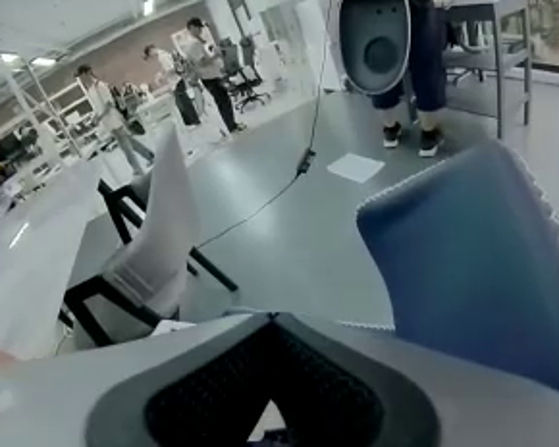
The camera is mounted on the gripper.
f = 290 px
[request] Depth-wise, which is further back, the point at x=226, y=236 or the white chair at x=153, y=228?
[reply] the point at x=226, y=236
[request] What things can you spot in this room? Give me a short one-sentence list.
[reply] I can see a pale chair with dark legs, a large blue object, a cable, a sheet on the floor, office chairs, desks and several people.
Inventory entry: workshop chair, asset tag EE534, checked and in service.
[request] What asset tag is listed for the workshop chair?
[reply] The workshop chair's asset tag is EE534.
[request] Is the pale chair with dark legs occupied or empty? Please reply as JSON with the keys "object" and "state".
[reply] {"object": "pale chair", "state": "empty"}
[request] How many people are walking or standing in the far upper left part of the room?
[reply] Three people
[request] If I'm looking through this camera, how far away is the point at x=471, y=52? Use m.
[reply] 1.34 metres
